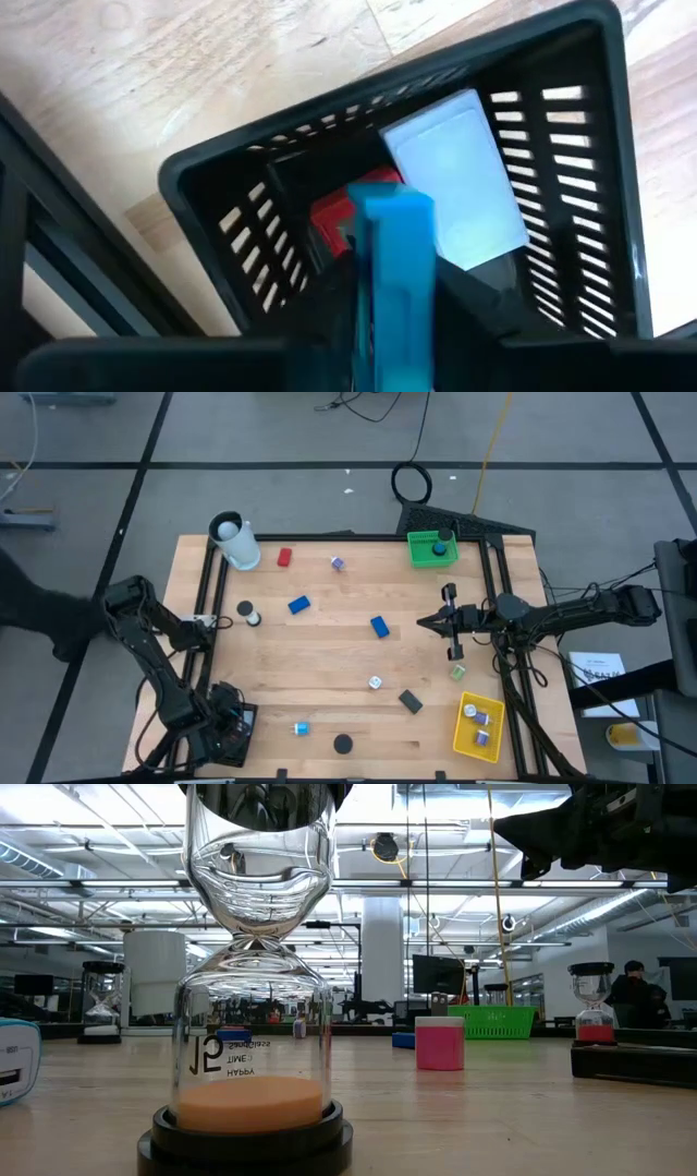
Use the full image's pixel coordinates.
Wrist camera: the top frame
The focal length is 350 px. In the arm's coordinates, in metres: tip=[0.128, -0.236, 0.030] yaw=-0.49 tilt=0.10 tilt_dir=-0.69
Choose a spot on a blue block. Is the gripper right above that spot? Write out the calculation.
Blue block: pixel (392, 234)
Spot straight below the gripper: (383, 260)
Offset right in the picture: about -0.004 m
Offset up in the picture: about 0.023 m
Picture right, in the arm's axes = (cos(yaw), sin(yaw)) = (cos(-0.49), sin(-0.49)) = (0.882, -0.471)
Picture up, in the arm's axes = (-sin(yaw), cos(yaw)) = (0.471, 0.882)
Move = offset right * picture right + offset up * picture up = -0.004 * (0.882, -0.471) + 0.023 * (0.471, 0.882) = (0.007, 0.022) m
Target = tip + move = (0.128, -0.236) + (0.007, 0.022) = (0.135, -0.214) m
Distance to move = sqrt(0.007^2 + 0.022^2) = 0.023 m
Lined up (within 0.02 m)? 0.023 >= 0.02, so no
